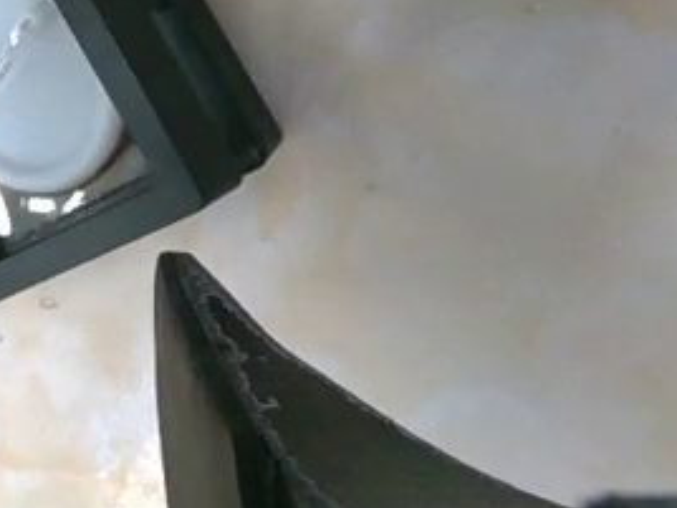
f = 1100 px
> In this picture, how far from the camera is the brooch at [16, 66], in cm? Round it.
18 centimetres.
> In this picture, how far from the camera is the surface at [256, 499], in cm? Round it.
8 centimetres.
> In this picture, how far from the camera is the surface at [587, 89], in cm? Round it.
16 centimetres.
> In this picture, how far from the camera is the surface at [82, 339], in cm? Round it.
21 centimetres.
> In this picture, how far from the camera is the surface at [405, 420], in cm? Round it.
19 centimetres.
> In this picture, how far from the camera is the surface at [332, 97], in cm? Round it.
17 centimetres.
